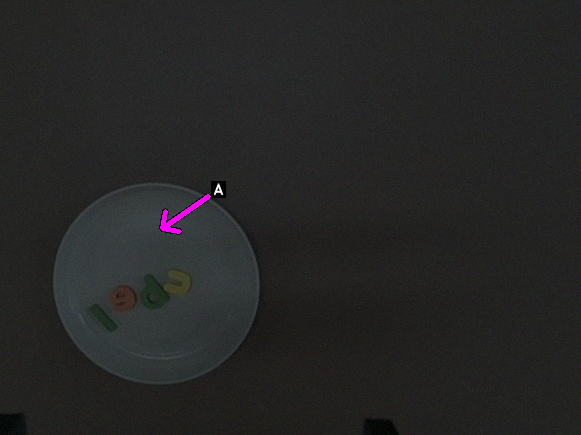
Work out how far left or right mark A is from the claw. Left 0.059 meters.
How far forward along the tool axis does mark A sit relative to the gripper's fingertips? 0.397 meters.
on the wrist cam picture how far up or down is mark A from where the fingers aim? Up 0.008 meters.
